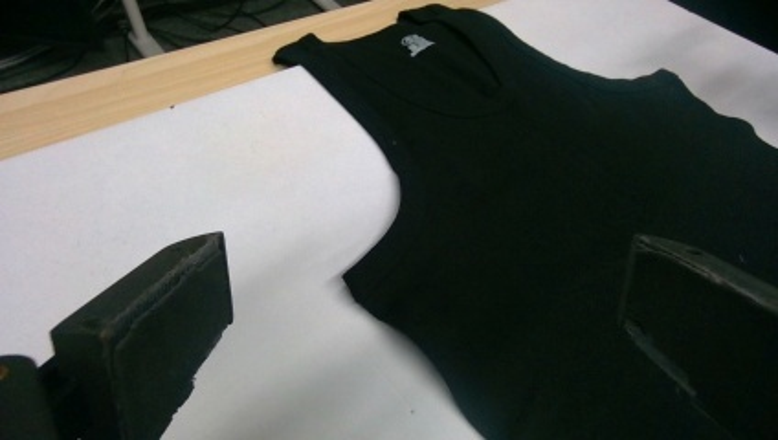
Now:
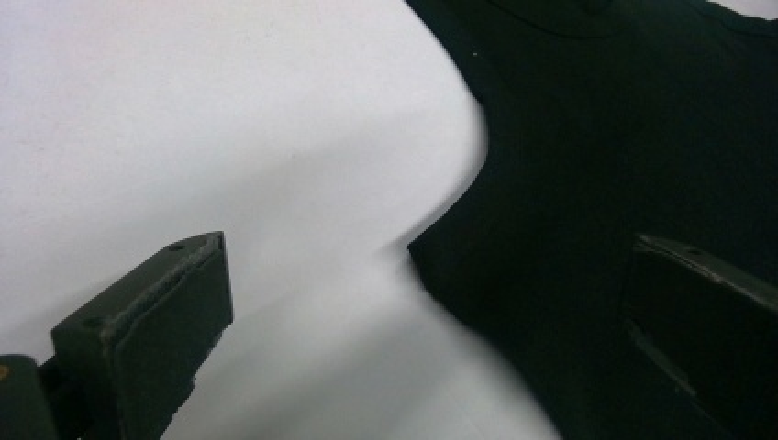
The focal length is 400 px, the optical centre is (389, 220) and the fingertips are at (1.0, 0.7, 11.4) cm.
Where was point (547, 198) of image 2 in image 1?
[441, 237]
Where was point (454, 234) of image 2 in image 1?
[373, 266]
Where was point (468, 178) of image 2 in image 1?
[384, 230]
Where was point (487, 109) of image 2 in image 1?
[401, 180]
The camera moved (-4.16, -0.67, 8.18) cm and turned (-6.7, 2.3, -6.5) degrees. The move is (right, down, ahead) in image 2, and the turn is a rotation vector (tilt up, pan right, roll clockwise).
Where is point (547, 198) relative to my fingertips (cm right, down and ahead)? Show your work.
Same point in image 1: (441, 237)
Lens distortion: small
Corrected for the turn = (441, 237) rotated by (6.7, -2.3, 6.5) degrees = (425, 195)
Disparity in x = 425 - 547 = -122 px
Pixels from centre = 425 - 389 = 36 px
Depth = (focal length * move right - pixels from centre * move ahead) / disparity = (400 * (-4.16) - 36 * 8.18) / (-122) = (-1664 - 294.48) / (-122) = -1958.48 / (-122) = 16.1 cm
Right of the camera = (x - centre x) * depth / focal length = (547 - 389) * 16.1 / 400 = 6.4 cm
Down from the camera = (y - centre y) * depth / focal length = (198 - 220) * 16.1 / 400 = -0.9 cm
Offset = (right, down, depth) - fingertips = (6.4, -0.9, 16.1) - (1.0, 0.7, 11.4) = (5.4, -1.6, 4.7) cm
Between the fingers? no
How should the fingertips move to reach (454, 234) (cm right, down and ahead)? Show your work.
Same point in image 1: (373, 266)
Lens distortion: small
Corrected for the turn = (373, 266) rotated by (6.7, -2.3, 6.5) degrees = (355, 216)
Disparity in x = 355 - 454 = -99 px
Pixels from centre = 355 - 389 = -34 px
Depth = (focal length * move right - pixels from centre * move ahead) / disparity = (400 * (-4.16) - (-34) * 8.18) / (-99) = (-1664 - (-278.12)) / (-99) = -1385.88 / (-99) = 14.0 cm
Right of the camera = (x - centre x) * depth / focal length = (454 - 389) * 14.0 / 400 = 2.3 cm
Down from the camera = (y - centre y) * depth / focal length = (234 - 220) * 14.0 / 400 = 0.5 cm
Offset = (right, down, depth) - fingertips = (2.3, 0.5, 14.0) - (1.0, 0.7, 11.4) = (1.3, -0.2, 2.6) cm
Between the fingers? no
